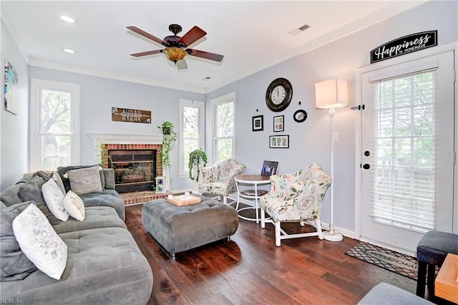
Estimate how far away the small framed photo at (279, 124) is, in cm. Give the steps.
Endpoints: (278, 115), (278, 132)
Real size ≈ 29.7 cm
Apparent size = 132 - 115 = 17 px
Focal length ≈ 230 px
Distance from the camera = focal length · real size / apparent size = 230 · 29.7 / 17 = 401.8 cm
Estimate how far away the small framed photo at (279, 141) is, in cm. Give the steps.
Endpoints: (269, 141), (289, 141)
Real size ≈ 36.0 cm
Apparent size = 289 - 269 = 20 px
Distance from the camera = focal length · real size / apparent size = 230 · 36.0 / 20 = 414.0 cm
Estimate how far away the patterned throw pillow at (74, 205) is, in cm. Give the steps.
Endpoints: (65, 194), (84, 218)
Real size ≈ 32.2 cm
Apparent size = √((84 - 65)² + (218 - 194)²) = 31 px
Distance from the camera = focal length · real size / apparent size = 230 · 32.2 / 31 = 238.9 cm
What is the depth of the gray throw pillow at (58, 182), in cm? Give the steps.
Endpoints: (51, 174), (65, 192)
Real size ≈ 29.8 cm
Apparent size = √((65 - 51)² + (192 - 174)²) = 23 px
Distance from the camera = focal length · real size / apparent size = 230 · 29.8 / 23 = 298.0 cm
